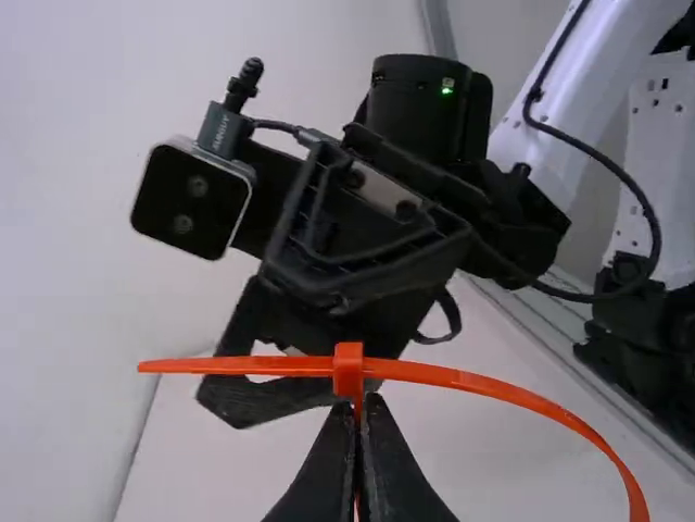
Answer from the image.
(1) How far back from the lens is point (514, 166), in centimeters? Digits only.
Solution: 26.8
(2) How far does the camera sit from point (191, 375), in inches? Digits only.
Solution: 35.0
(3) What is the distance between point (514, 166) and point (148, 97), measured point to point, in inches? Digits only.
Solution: 27.5
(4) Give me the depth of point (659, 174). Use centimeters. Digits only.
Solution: 35.4
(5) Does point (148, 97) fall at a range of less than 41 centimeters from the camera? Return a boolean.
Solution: False
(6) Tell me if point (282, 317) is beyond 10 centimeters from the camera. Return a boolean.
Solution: True
